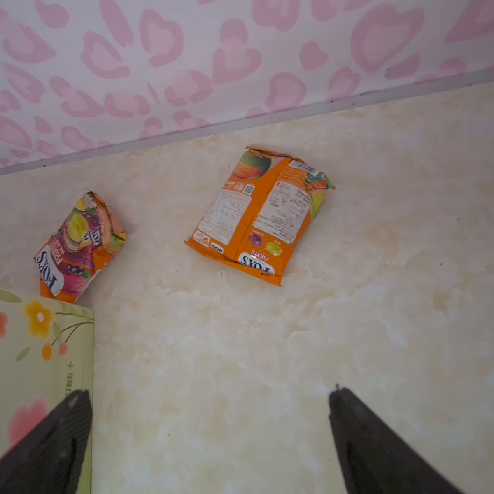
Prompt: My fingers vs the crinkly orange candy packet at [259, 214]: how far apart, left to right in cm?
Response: right: 5.9

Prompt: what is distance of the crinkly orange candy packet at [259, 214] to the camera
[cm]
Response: 32.2

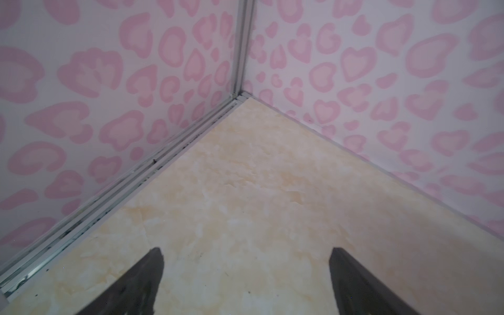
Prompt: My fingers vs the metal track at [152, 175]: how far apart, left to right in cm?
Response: left: 19.7

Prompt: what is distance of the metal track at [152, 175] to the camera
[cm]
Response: 36.7

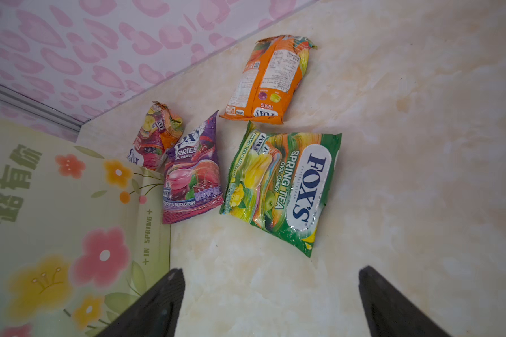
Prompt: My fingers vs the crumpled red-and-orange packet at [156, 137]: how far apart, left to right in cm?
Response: left: 21.7

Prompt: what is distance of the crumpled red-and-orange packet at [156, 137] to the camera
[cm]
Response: 35.9

